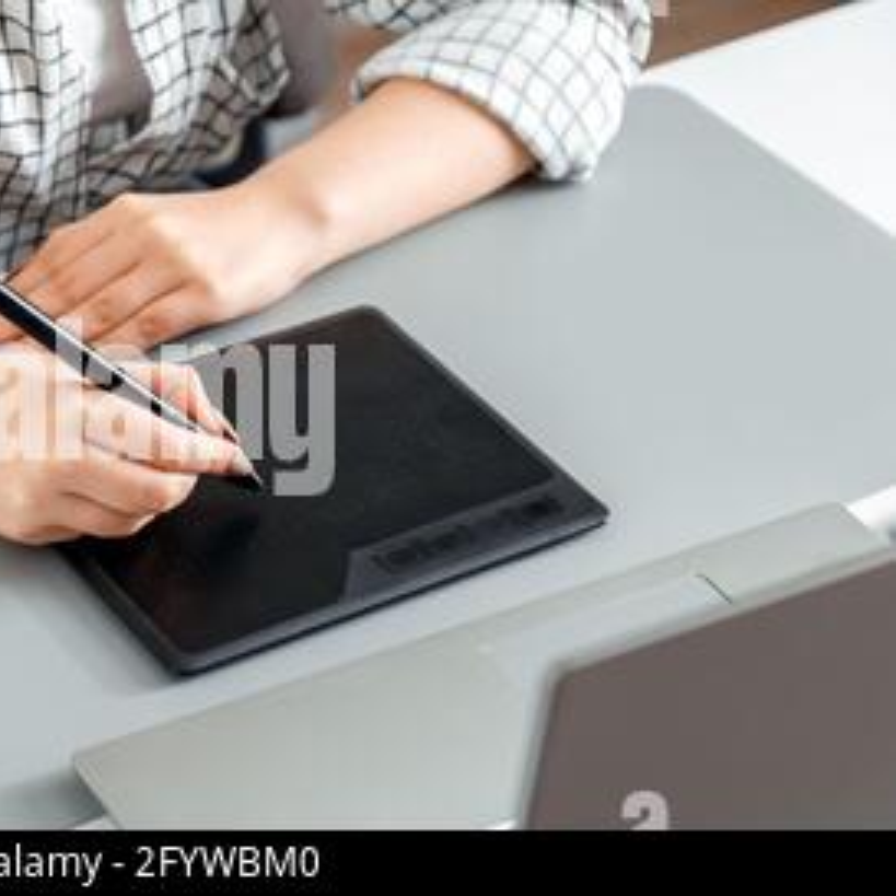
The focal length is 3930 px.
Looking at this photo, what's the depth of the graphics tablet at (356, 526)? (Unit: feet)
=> roughly 5.6 ft
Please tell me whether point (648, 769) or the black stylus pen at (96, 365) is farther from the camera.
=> the black stylus pen at (96, 365)
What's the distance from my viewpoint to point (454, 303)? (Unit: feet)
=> roughly 6.0 ft
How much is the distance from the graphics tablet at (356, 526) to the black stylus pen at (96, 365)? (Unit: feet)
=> roughly 0.5 ft
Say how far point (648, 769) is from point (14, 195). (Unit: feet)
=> roughly 2.2 ft
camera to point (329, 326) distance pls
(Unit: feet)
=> roughly 6.0 ft
